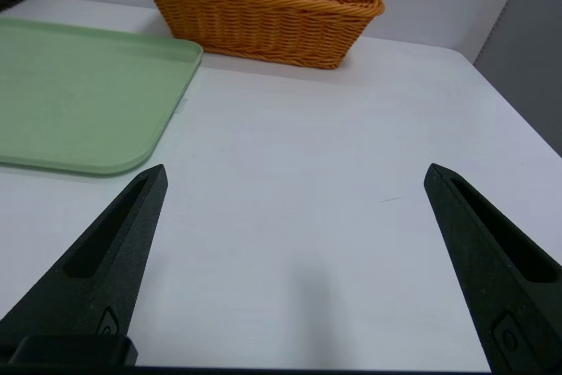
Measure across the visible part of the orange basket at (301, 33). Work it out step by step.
True size ≈ 23.6 cm
Opposite edges: (173, 34), (359, 34)
Size in the image = 359 - 173 = 186 px
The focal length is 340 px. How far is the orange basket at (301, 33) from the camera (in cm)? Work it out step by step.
Depth = focal length · true size / size in the image = 340 · 23.6 / 186 = 43.1 cm
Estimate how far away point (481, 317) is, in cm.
8.3
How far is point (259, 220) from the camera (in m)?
0.238
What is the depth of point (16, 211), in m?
0.222
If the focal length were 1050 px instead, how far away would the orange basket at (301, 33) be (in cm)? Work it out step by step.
Depth = focal length · true size / size in the image = 1050 · 23.6 / 186 = 133.2 cm
